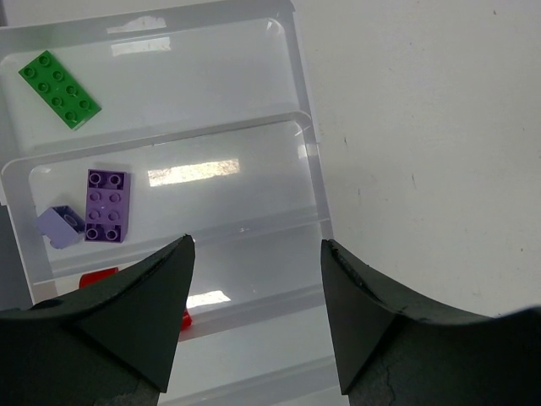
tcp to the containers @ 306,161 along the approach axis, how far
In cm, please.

16.6 centimeters

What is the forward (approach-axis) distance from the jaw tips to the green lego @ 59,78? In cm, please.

18.6 centimeters

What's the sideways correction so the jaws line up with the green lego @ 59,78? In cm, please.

left by 18.2 centimeters

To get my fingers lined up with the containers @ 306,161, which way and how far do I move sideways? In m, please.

right by 0.041 meters

